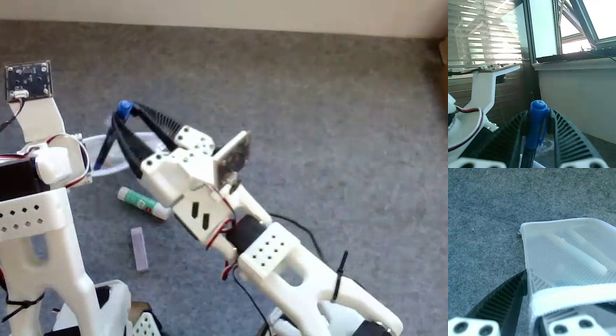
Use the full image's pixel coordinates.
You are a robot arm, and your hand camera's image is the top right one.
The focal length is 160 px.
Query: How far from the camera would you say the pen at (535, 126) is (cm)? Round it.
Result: About 12 cm from the camera.
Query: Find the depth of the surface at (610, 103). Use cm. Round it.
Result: Looks like 48 cm.
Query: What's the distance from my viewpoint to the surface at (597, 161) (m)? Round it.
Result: Somewhere near 0.07 m.
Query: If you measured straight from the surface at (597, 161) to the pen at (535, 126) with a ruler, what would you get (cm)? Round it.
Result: It comes to 6 cm.
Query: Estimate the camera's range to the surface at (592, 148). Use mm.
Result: The camera is 84 mm from the surface at (592, 148).
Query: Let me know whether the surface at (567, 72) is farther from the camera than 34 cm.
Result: yes
